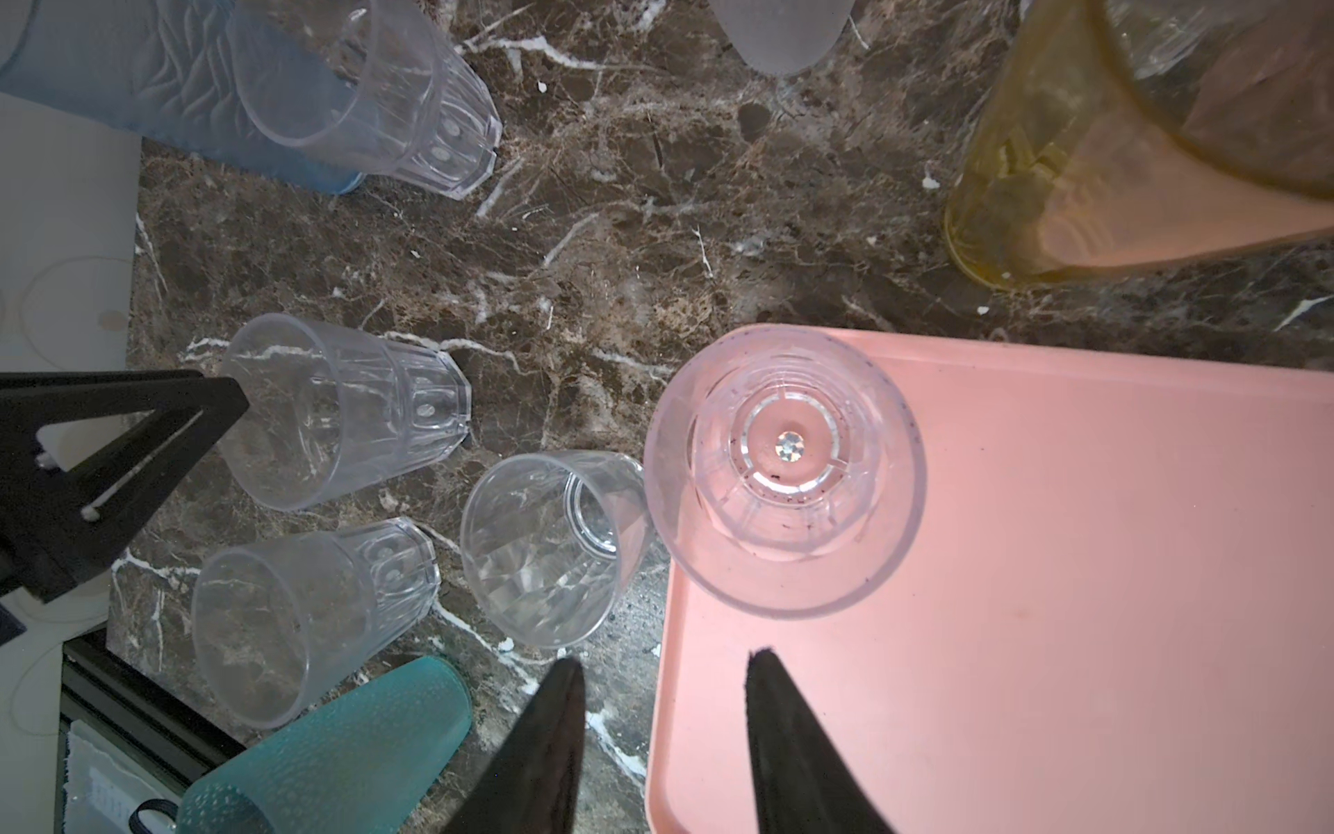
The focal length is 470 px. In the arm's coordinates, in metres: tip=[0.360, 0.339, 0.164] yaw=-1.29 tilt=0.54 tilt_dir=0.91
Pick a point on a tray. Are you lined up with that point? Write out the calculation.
Tray: pixel (1082, 578)
Spot straight below the gripper: (725, 570)
Gap right in the image ≈ 0.131 m
Gap up in the image ≈ -0.018 m
Image right, in the arm's axes = (cos(yaw), sin(yaw)) = (cos(-1.29), sin(-1.29)) = (0.277, -0.961)
Image up, in the arm's axes = (-sin(yaw), cos(yaw)) = (0.961, 0.277)
Move = gap right × image right + gap up × image up = 0.131 × (0.277, -0.961) + (-0.018) × (0.961, 0.277) = (0.019, -0.131) m
New position = tip + move = (0.360, 0.339) + (0.019, -0.131) = (0.379, 0.208) m
Distance to move = √(0.019² + (-0.131)²) = 0.132 m
Lined up (within 0.02 m)? 0.132 ≥ 0.02, so no
